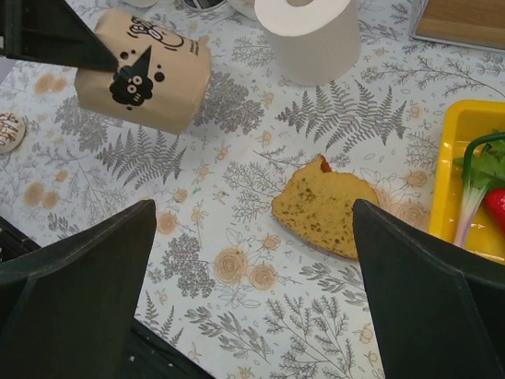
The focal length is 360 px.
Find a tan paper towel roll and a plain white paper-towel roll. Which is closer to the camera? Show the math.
Tan paper towel roll: at (157, 90), depth ≈ 35.0 cm
Plain white paper-towel roll: at (306, 10), depth ≈ 39.0 cm
Depths: 35.0 < 39.0
Answer: tan paper towel roll
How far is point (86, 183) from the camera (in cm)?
53.7
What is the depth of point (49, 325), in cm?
7.4
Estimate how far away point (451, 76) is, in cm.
41.5
